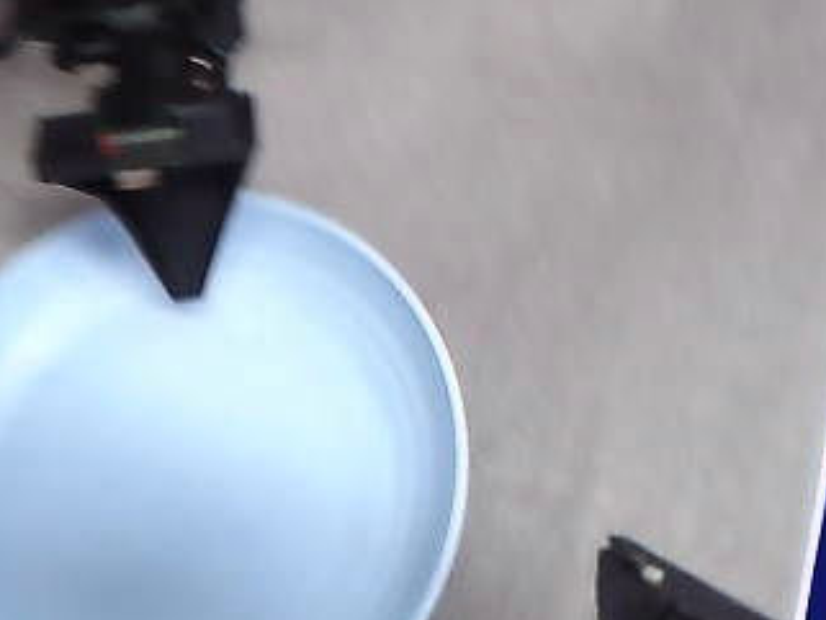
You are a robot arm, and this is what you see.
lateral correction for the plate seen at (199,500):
Left.
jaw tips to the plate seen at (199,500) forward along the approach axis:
233 mm.
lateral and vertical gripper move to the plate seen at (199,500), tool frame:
Left 29 mm, down 113 mm.
